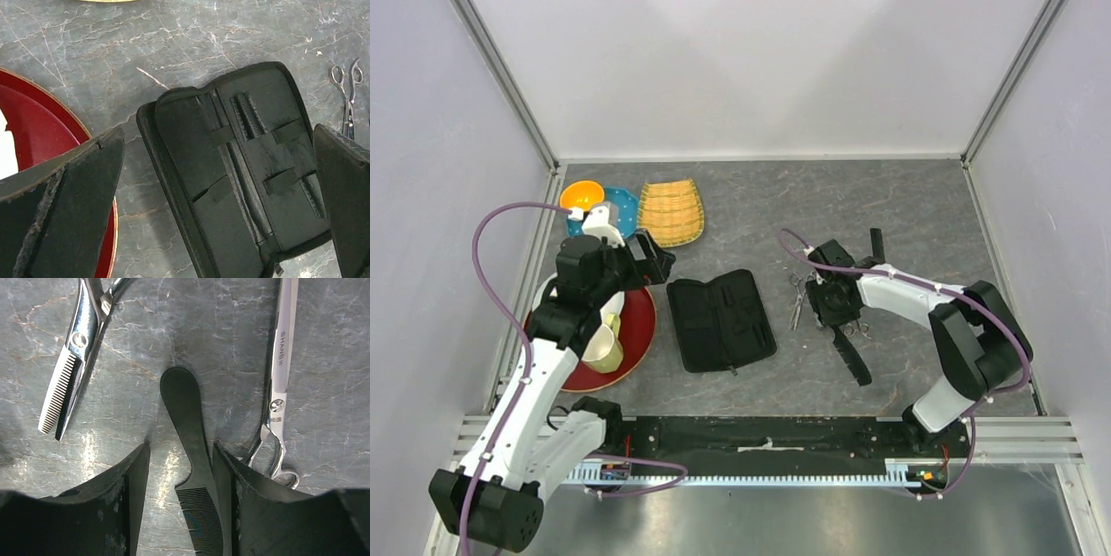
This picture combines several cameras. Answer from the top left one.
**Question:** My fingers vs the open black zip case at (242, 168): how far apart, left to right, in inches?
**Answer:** Right: 1.0 inches.

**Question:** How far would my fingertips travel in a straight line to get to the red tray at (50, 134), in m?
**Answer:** Roughly 0.224 meters.

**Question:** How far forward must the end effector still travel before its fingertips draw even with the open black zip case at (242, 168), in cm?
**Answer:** Roughly 9.1 centimeters.

